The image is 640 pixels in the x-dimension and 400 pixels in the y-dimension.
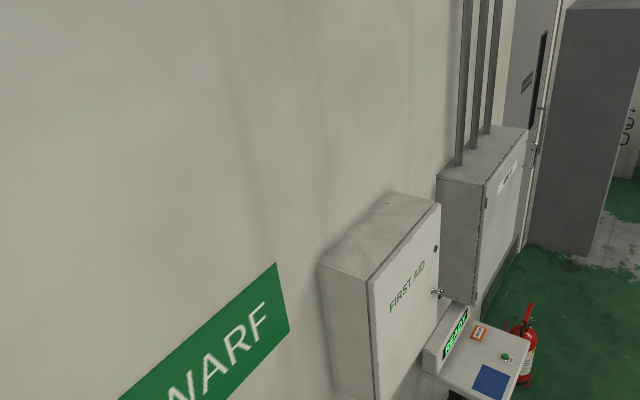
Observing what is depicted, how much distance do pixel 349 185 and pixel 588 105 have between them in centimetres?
255.9

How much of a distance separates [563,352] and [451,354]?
1456 millimetres

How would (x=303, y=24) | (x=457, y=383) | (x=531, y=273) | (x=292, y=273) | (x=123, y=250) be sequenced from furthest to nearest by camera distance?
1. (x=531, y=273)
2. (x=457, y=383)
3. (x=292, y=273)
4. (x=303, y=24)
5. (x=123, y=250)

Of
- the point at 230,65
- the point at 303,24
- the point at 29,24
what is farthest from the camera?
the point at 303,24

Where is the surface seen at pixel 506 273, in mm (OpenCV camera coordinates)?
(1428, 563, 3311)

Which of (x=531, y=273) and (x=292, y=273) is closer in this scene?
(x=292, y=273)

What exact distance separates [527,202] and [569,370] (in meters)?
1.211

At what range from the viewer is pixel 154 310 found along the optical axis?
0.650 metres

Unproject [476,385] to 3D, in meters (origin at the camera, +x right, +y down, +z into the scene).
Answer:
(0.559, 0.662, 1.544)

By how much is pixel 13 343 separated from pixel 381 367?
79.6 cm

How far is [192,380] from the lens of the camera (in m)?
0.749

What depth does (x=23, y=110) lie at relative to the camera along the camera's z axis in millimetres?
452

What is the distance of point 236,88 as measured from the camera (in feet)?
2.228

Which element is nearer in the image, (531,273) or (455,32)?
(455,32)

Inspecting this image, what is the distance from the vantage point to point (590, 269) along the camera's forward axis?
3.249 meters

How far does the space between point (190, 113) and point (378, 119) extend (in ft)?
1.856

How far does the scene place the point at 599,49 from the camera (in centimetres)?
267.1

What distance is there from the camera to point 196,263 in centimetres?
69.6

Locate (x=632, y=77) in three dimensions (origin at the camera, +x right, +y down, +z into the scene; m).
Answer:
(1.909, -0.748, 2.640)

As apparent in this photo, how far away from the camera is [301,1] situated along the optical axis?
753mm

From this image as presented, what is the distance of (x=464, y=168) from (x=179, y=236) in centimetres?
112.9

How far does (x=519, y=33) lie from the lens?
203.8 cm

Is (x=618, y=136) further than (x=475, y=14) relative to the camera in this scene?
Yes
